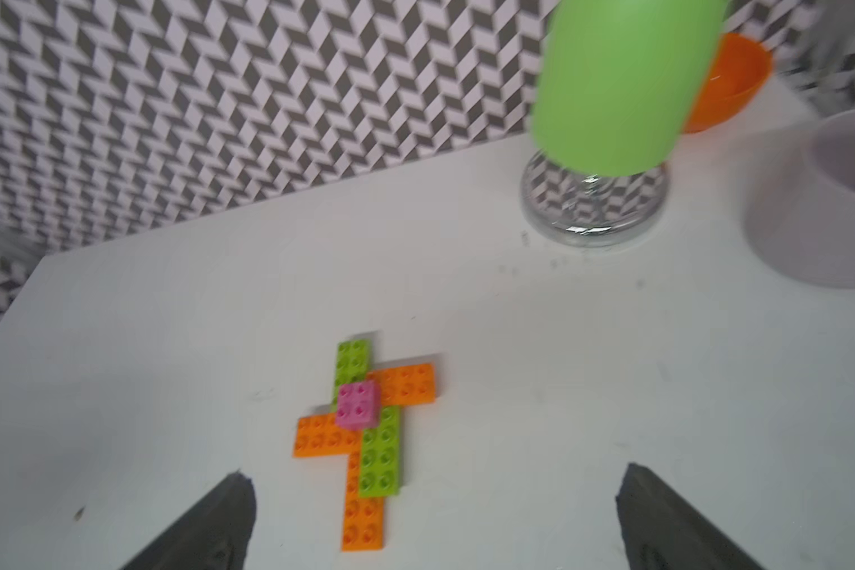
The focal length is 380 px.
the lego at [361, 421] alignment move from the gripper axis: 3 centimeters to the left and 15 centimeters down
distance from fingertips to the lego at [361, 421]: 21 centimeters
